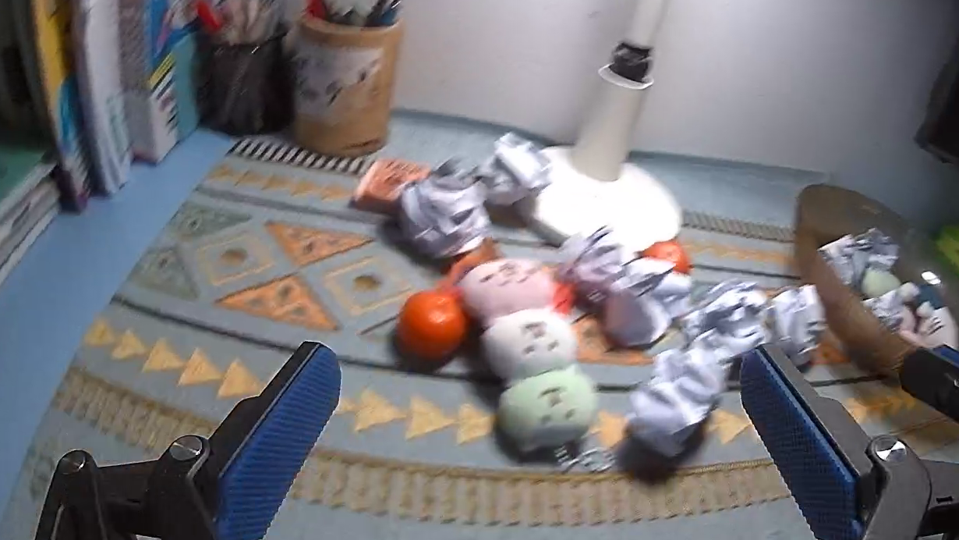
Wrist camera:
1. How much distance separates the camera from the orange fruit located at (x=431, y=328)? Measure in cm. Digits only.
25.0
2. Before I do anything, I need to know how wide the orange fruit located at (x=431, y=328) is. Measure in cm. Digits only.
3.9
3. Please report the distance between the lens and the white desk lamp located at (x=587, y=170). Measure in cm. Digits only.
44.5
